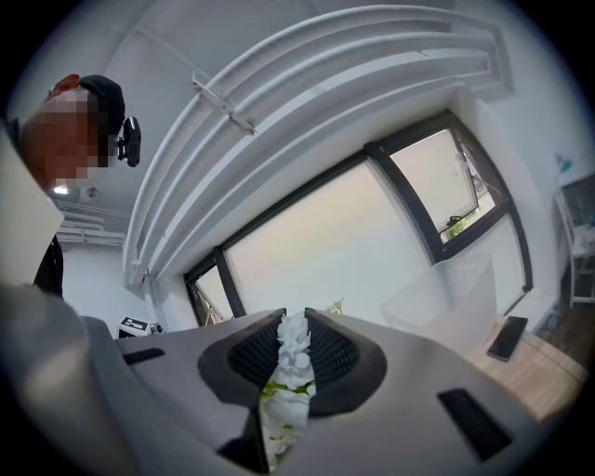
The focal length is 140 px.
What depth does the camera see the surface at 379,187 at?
It's 837 mm away.
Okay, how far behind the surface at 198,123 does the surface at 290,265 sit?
606 mm, approximately.
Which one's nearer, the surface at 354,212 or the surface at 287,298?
The surface at 354,212.
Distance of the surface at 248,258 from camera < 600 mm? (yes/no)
no
